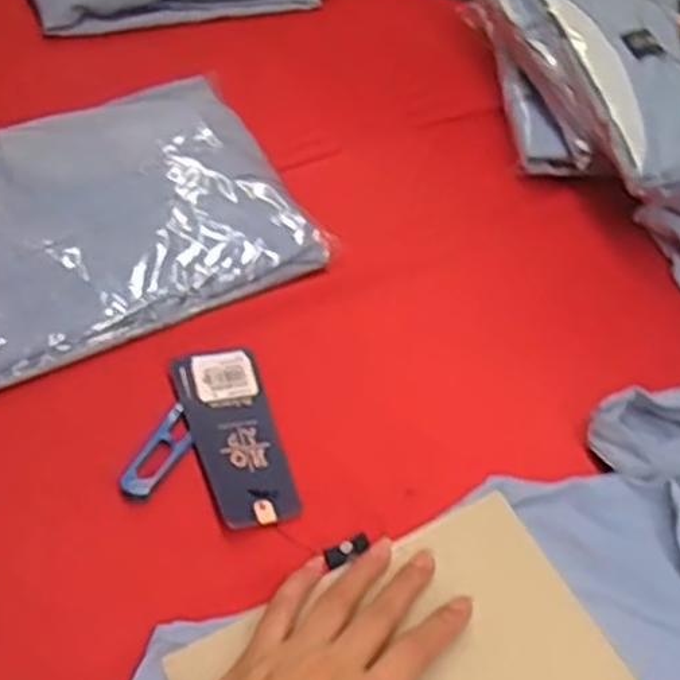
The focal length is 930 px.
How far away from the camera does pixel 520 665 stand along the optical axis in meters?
0.474

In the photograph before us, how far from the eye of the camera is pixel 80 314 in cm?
57.0

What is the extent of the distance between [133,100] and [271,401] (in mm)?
277

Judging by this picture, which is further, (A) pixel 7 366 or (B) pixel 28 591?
(A) pixel 7 366

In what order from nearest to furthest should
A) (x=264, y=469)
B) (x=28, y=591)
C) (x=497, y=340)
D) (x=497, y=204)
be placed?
(x=28, y=591) < (x=264, y=469) < (x=497, y=340) < (x=497, y=204)

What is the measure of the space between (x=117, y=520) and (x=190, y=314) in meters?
0.141

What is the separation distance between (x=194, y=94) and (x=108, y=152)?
0.095 meters

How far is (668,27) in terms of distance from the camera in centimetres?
63.7

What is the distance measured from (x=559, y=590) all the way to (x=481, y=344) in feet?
0.556

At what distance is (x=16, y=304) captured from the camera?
565 millimetres

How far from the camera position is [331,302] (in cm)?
60.9

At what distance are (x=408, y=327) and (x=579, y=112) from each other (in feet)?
0.636

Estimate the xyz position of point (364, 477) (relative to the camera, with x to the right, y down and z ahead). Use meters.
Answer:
(0.014, 0.080, 0.537)

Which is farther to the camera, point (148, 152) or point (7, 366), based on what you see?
point (148, 152)

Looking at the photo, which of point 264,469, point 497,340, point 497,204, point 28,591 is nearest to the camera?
point 28,591

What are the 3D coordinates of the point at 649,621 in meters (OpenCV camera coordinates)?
(0.167, 0.152, 0.494)

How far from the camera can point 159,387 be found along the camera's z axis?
1.825 ft

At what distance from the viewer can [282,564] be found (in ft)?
1.623

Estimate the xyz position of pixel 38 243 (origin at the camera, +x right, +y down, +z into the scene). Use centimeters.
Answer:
(-19.2, -6.2, 59.6)

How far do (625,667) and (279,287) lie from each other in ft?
1.010

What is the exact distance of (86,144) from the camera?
0.650m

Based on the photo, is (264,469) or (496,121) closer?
(264,469)

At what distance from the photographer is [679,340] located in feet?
2.000
